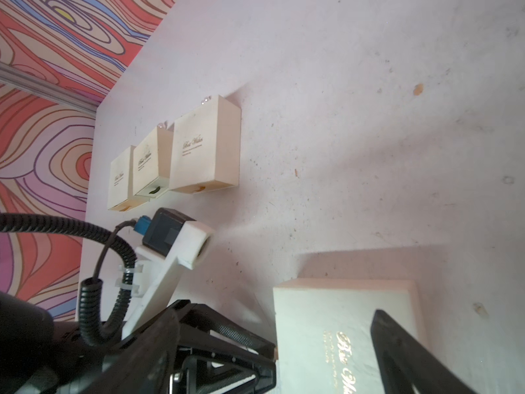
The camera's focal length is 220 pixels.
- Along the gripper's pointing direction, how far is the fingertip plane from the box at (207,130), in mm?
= 196
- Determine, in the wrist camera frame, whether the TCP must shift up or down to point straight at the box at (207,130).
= up
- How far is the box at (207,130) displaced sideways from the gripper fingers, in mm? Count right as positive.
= -80
